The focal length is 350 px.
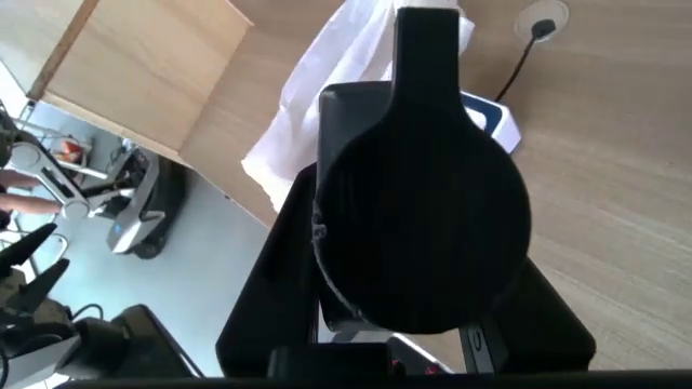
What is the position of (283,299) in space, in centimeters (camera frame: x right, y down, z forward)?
(-1.4, 2.4, 7.8)

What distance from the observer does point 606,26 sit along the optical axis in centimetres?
38.9

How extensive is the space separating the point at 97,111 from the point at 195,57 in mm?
208

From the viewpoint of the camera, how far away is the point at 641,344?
11.43 inches

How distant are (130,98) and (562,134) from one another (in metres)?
0.71

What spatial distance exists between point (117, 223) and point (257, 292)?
6.794ft

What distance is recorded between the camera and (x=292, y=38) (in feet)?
2.20

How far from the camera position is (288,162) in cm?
53.2

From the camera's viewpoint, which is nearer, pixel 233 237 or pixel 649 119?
pixel 649 119

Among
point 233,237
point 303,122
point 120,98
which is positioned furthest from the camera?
point 233,237

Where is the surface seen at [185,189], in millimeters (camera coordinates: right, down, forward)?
(-930, -13, 2044)

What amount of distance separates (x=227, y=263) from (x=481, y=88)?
1.50 metres

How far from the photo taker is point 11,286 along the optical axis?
0.45 metres

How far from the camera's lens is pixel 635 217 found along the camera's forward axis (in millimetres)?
319

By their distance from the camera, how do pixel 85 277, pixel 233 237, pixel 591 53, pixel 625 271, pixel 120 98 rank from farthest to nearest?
pixel 85 277 → pixel 233 237 → pixel 120 98 → pixel 591 53 → pixel 625 271

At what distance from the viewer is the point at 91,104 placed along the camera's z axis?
2.065ft

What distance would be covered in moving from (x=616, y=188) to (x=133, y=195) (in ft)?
6.71

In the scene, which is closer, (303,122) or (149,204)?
(303,122)

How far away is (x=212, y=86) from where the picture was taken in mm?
761

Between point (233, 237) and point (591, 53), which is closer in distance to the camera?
point (591, 53)

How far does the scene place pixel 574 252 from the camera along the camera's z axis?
334 millimetres

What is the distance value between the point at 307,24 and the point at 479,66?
1.165ft

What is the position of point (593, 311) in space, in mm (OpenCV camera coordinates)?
(221, 107, 312)
